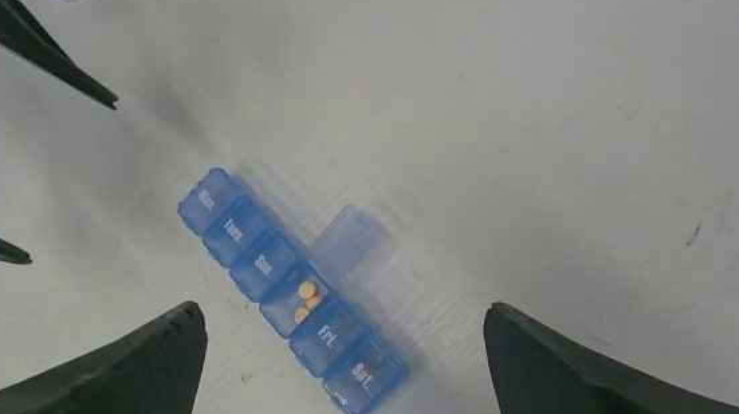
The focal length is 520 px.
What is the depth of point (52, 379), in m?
0.093
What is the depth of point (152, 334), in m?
0.119
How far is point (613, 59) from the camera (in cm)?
28.0
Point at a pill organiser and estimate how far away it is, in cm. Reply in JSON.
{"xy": [293, 282], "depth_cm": 28.9}
